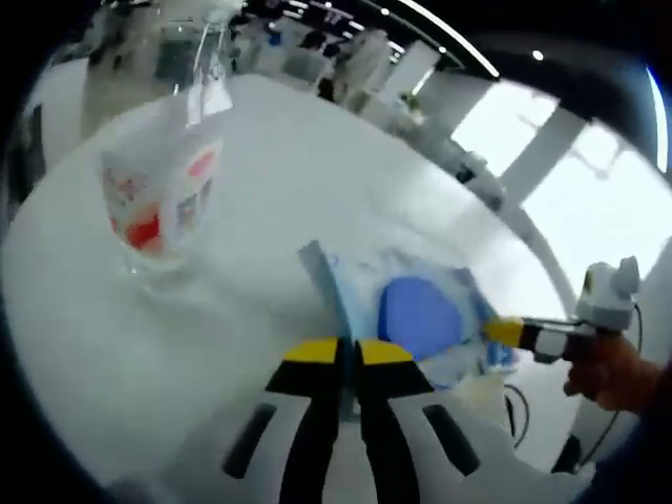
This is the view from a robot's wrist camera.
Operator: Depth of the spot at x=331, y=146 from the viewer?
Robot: It's about 399 mm away.
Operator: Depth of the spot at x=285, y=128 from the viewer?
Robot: It's about 355 mm away.
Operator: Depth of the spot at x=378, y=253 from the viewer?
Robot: It's about 255 mm away.
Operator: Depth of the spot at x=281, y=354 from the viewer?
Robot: It's about 133 mm away.
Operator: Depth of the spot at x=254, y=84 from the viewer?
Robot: It's about 482 mm away.
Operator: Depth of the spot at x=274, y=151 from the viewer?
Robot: It's about 287 mm away.
